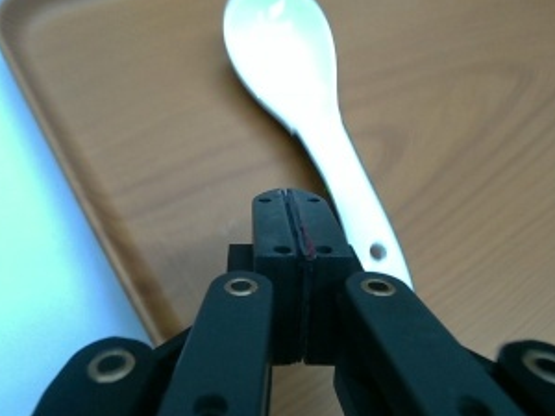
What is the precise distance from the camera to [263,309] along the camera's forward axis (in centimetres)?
6.6

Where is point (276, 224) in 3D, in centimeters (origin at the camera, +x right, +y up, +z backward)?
(0.0, -0.4, -9.1)

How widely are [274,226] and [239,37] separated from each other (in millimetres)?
268

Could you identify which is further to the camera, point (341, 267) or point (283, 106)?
point (283, 106)

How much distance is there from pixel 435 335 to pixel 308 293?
0.081 ft

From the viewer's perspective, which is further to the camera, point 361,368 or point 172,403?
point 361,368

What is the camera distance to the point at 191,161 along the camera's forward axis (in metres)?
0.193

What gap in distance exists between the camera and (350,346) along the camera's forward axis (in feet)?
0.244

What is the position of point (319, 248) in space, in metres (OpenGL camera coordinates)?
(0.008, -0.008, -0.082)

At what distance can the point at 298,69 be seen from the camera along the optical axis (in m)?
0.326

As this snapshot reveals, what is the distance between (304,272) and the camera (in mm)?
79

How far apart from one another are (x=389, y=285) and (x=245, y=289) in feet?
0.087

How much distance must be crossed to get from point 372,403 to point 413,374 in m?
0.018

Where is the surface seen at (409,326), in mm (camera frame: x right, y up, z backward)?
(21, -19, -65)

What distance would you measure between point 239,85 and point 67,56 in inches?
3.68

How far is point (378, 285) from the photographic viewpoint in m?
0.076

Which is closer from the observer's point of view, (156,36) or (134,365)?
(134,365)

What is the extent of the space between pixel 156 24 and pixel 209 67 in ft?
0.140

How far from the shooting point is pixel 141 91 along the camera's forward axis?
0.203m

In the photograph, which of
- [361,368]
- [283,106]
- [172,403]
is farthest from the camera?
[283,106]

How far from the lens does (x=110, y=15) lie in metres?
0.226

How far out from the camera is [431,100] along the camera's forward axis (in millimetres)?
254

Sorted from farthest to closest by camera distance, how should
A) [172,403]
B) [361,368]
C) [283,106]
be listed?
[283,106] → [361,368] → [172,403]
